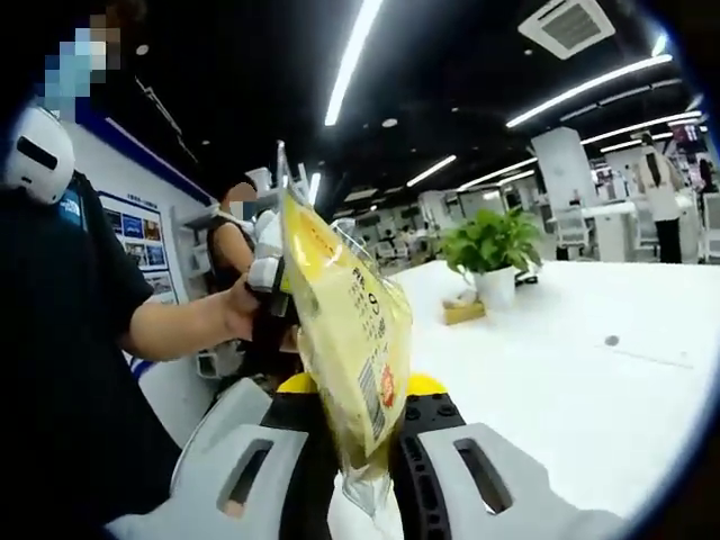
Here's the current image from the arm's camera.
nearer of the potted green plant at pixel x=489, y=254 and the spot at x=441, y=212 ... The potted green plant at pixel x=489, y=254.
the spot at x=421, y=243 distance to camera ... 5.20m.
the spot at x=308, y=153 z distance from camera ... 3.46m.
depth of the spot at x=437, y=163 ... 4.71m.
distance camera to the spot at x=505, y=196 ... 4.53m.
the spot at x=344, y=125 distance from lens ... 2.97m.
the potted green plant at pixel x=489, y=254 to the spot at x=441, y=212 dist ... 4.80m.
